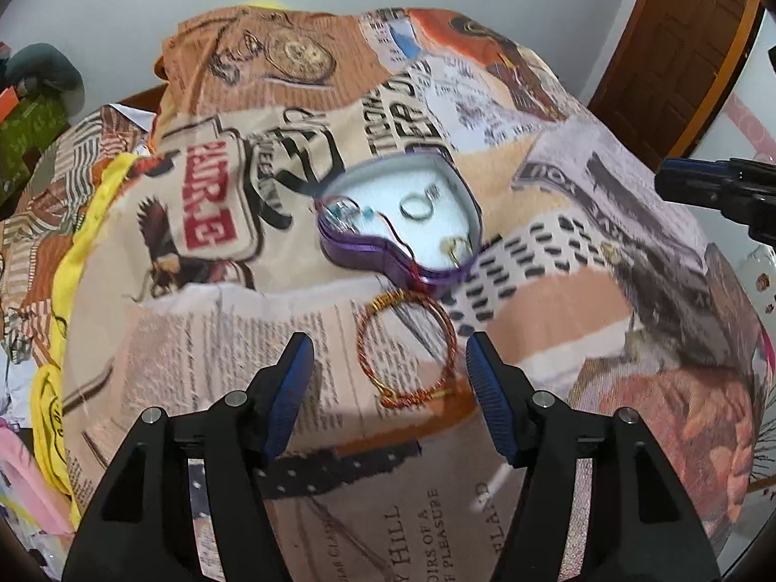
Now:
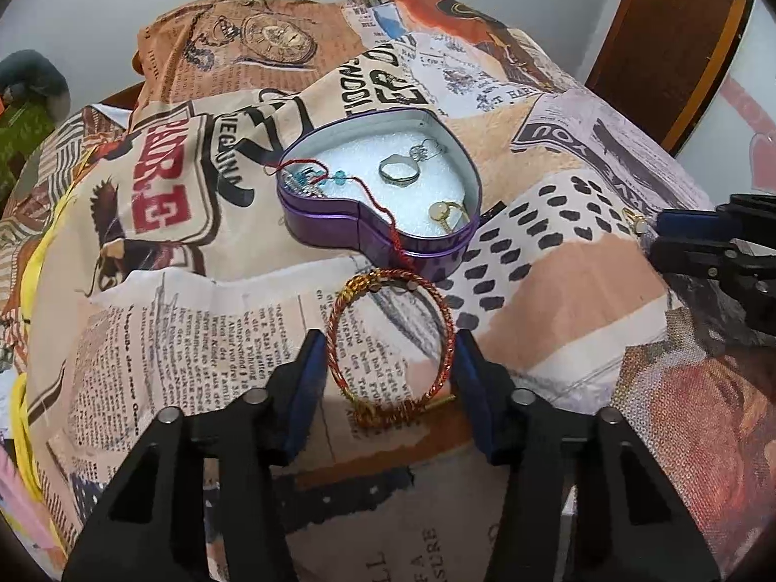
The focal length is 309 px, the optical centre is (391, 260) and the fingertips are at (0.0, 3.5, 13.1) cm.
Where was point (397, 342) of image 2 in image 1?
[412, 344]
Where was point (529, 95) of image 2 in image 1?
[531, 131]
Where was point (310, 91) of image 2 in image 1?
[336, 123]
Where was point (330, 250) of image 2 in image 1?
[359, 271]
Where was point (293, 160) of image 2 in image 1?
[330, 198]
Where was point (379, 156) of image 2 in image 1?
[400, 194]
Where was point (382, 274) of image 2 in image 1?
[402, 294]
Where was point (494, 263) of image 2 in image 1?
[489, 284]
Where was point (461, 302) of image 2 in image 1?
[461, 315]
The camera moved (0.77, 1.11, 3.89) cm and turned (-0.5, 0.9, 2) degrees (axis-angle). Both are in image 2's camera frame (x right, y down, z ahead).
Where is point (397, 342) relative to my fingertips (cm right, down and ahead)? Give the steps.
In image 1: (412, 344)
Lens distortion: small
With the camera's turn undone = (412, 344) rotated by (0.5, -0.9, -2) degrees = (410, 340)
Parallax in x = 410 − 397 = 13 px
Pixels from centre = 410 − 391 = 19 px
Depth = (focal length × move right − pixels from centre × move ahead) ÷ parallax = (309 × 0.77 − 19 × 3.89) ÷ 13 = (237.93 − 73.91) ÷ 13 = 164.02 ÷ 13 = 12.6 cm
Right of the camera = (x − centre x) × depth ÷ focal length = (397 − 391) × 12.6 ÷ 309 = 0.2 cm
Down from the camera = (y − centre y) × depth ÷ focal length = (342 − 260) × 12.6 ÷ 309 = 3.3 cm
Offset = (right, down, depth) − fingertips = (0.2, 3.3, 12.6) − (0.0, 3.5, 13.1) = (0.2, -0.2, -0.5) cm
Would the fingertips close on that exact spot? yes
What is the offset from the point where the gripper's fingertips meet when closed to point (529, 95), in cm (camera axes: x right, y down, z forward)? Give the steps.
In image 1: (531, 131)
Lens distortion: too large to triangulate
Depth by eye ≈ 22.2 cm
Right of the camera ≈ 12.1 cm
Down from the camera ≈ -14.4 cm
Offset = (right, down, depth) − fingertips = (12.1, -14.4, 22.2) − (0.0, 3.5, 13.1) = (12.1, -17.9, 9.1) cm
Would the fingertips close on that exact spot? no
